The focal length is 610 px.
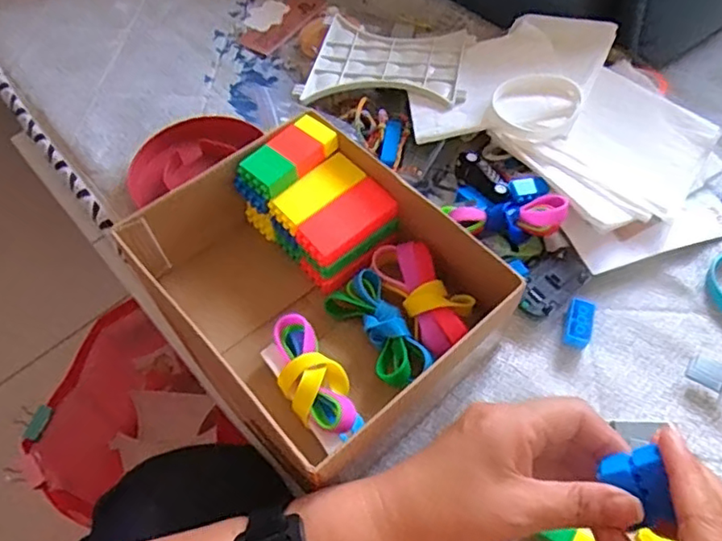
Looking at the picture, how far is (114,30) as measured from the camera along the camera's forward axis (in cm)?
63.9

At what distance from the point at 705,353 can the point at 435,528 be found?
24.9cm

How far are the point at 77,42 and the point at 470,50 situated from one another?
1.336 ft

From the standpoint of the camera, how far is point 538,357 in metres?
0.42

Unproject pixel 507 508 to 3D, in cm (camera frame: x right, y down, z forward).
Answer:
(6.8, 11.1, 28.3)

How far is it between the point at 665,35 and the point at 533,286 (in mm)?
285

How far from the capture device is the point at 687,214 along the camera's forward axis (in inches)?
18.32

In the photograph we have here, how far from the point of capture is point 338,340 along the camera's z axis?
1.367ft

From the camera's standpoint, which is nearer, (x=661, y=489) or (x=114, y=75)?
(x=661, y=489)

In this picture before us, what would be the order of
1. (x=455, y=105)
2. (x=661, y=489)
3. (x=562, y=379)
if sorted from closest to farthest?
(x=661, y=489) → (x=562, y=379) → (x=455, y=105)

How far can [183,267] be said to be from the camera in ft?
1.48

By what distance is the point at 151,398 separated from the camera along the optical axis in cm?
67.8

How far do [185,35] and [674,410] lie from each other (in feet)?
1.86

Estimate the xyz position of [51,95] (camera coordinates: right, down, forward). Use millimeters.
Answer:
(-303, -171, 591)

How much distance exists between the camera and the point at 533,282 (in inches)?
17.01

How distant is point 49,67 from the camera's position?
61.1 cm

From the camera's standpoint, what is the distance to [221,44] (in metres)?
0.62

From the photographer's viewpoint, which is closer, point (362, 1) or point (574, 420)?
point (574, 420)

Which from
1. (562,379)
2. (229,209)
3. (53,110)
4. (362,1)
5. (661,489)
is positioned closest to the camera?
(661,489)

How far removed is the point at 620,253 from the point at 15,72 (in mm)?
593

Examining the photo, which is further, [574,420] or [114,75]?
[114,75]

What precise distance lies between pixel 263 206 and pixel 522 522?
0.26 meters

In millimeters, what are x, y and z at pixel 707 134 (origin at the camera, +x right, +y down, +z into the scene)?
(273, -107, 478)
